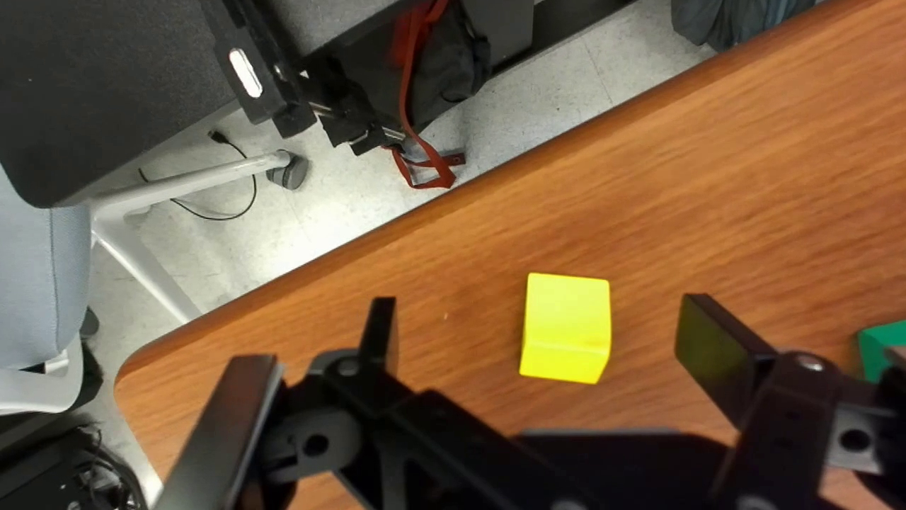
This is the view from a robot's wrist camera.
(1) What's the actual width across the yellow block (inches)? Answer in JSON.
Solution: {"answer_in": 1.2}
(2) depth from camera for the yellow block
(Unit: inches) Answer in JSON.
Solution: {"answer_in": 7.1}
